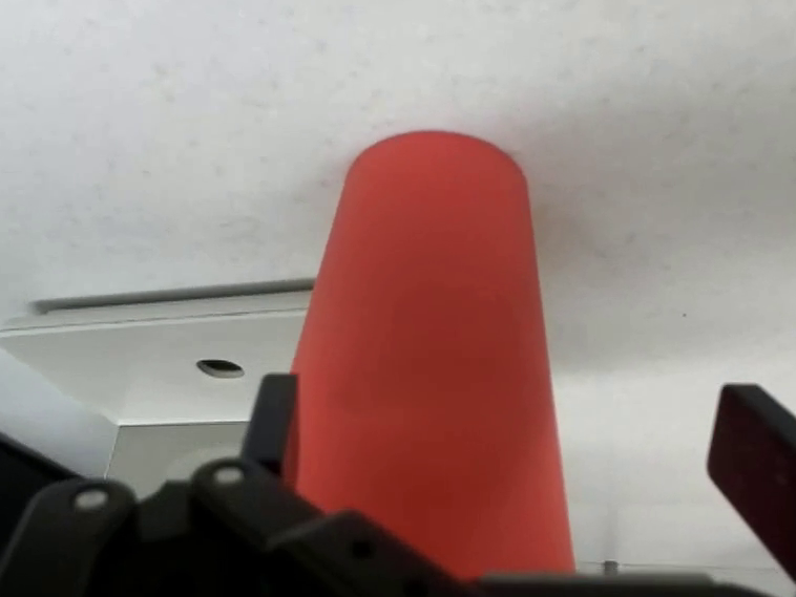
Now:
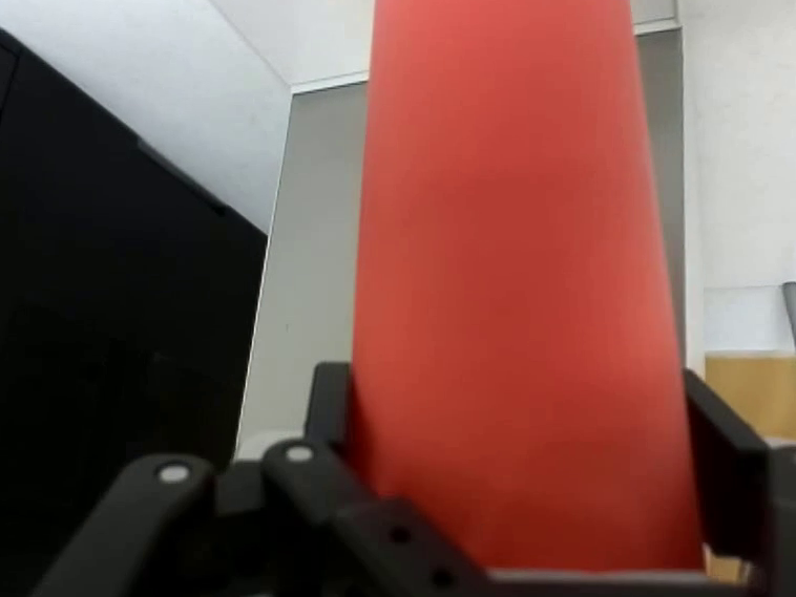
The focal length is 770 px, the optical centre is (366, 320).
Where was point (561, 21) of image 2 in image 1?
hidden
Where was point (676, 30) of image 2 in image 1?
hidden
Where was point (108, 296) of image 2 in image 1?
out of view
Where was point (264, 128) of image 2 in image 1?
[105, 427]
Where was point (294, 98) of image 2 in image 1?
[120, 428]
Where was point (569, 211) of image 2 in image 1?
out of view
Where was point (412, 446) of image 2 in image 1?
moved
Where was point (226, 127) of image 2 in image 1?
[69, 424]
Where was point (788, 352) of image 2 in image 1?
out of view
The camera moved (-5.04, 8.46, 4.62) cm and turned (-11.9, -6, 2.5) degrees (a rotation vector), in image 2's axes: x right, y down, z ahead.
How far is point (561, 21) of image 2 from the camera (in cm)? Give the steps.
Same point in image 1: hidden, so can't triangulate
Depth ≈ 16.0 cm
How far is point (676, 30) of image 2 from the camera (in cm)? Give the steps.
Same point in image 1: hidden, so can't triangulate
Depth ≈ 30.3 cm
